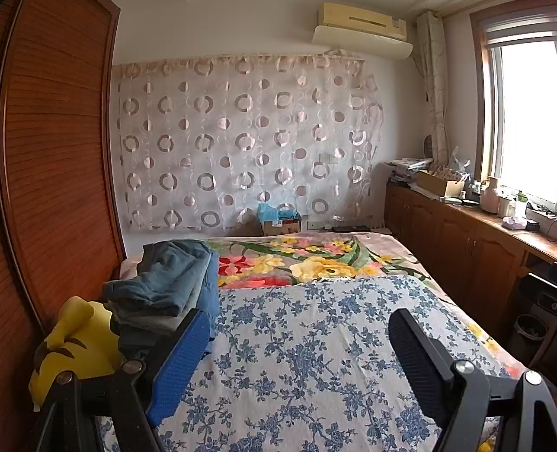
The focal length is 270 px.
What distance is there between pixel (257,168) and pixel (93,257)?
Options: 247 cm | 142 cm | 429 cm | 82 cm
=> 142 cm
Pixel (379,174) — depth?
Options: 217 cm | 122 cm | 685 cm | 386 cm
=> 217 cm
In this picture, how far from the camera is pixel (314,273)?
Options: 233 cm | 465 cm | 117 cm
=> 117 cm
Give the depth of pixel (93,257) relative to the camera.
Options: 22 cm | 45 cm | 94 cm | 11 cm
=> 94 cm
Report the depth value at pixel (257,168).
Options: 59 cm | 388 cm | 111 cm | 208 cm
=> 208 cm
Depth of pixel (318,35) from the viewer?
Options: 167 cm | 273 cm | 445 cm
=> 167 cm
